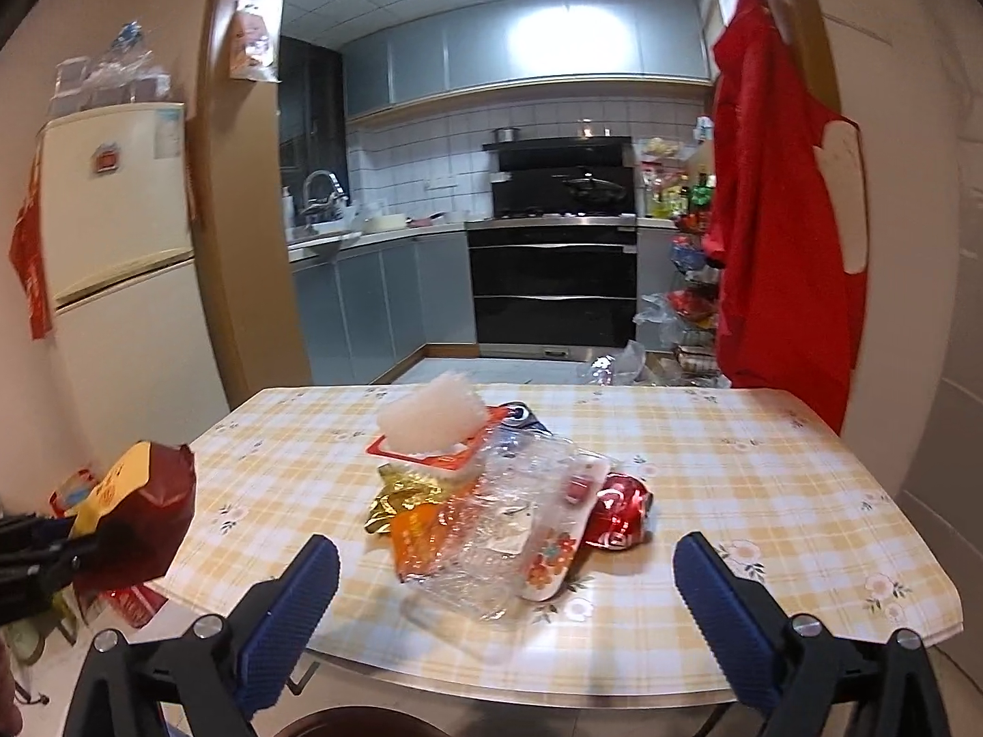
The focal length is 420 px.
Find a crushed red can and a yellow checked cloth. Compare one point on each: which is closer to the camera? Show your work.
Crushed red can: at (618, 516), depth ≈ 39.0 cm
Yellow checked cloth: at (747, 469), depth ≈ 50.1 cm
Depths: 39.0 < 50.1
Answer: crushed red can
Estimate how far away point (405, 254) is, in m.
2.109
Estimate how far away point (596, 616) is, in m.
0.333
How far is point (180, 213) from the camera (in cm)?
79.2
